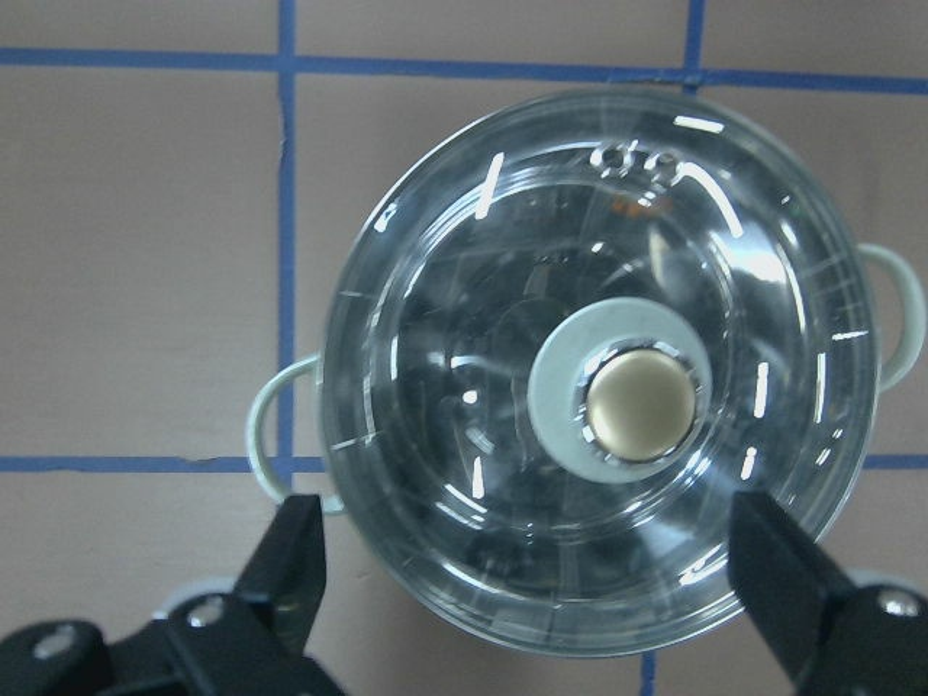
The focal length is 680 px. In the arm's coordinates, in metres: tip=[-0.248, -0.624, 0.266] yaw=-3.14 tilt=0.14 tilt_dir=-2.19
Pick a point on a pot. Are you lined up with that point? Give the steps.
Pot: pixel (601, 329)
Spot straight below the gripper: (470, 370)
Gap right in the image ≈ 0.038 m
Gap up in the image ≈ 0.036 m
Image right, in the arm's axes = (cos(yaw), sin(yaw)) = (cos(-3.14), sin(-3.14)) = (-1.000, -0.002)
Image up, in the arm's axes = (-sin(yaw), cos(yaw)) = (0.002, -1.000)
Move = gap right × image right + gap up × image up = 0.038 × (-1.000, -0.002) + 0.036 × (0.002, -1.000) = (-0.038, -0.036) m
Target = tip + move = (-0.248, -0.624) + (-0.038, -0.036) = (-0.286, -0.660) m
Length of the move = √((-0.038)² + (-0.036)²) = 0.052 m
Lined up (within 0.02 m)? 0.052 ≥ 0.02, so no
